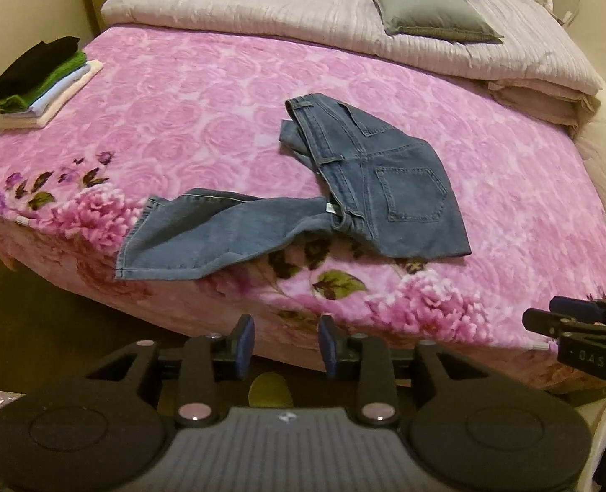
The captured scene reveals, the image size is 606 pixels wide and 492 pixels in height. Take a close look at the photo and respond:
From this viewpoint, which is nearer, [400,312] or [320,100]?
[400,312]

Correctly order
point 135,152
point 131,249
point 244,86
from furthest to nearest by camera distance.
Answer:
point 244,86, point 135,152, point 131,249

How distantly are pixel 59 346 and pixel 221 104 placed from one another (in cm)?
99.7

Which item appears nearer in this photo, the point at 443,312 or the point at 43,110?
the point at 443,312

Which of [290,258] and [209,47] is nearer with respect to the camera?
[290,258]

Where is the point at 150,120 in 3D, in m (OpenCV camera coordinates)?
(-0.361, -0.302, 0.636)

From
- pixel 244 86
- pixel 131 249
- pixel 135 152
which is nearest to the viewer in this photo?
pixel 131 249

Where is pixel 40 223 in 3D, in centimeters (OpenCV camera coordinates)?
(-54.5, -5.0, 47.7)

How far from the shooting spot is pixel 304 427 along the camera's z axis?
0.186 ft

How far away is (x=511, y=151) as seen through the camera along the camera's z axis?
28.95 inches

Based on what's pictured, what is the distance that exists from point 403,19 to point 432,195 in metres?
0.673

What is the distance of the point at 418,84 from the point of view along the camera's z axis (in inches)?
32.06

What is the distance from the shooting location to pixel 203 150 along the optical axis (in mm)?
602

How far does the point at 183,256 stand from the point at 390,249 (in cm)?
33.6

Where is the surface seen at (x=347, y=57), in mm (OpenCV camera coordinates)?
(146, -590, 843)

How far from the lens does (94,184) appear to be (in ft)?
1.713

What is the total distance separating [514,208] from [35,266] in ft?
4.236

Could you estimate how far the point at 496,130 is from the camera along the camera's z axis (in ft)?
2.518

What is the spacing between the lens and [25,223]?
0.477 m

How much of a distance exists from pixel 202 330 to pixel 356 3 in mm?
1202

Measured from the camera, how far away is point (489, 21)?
721 millimetres

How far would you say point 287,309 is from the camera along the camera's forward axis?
18.85 inches

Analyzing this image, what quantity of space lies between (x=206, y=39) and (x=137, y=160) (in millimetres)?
599
